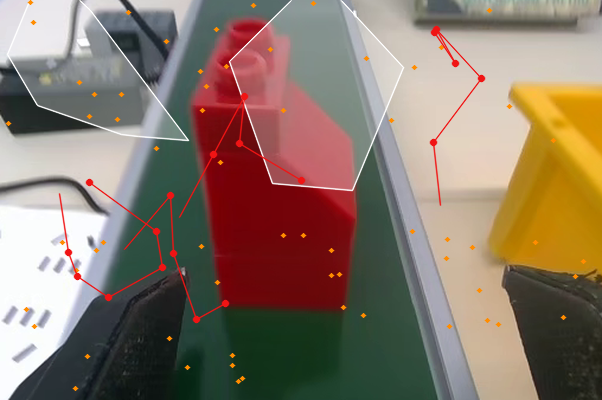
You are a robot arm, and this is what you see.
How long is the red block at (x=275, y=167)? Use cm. 6.7
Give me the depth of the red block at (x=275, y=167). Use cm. 9.1
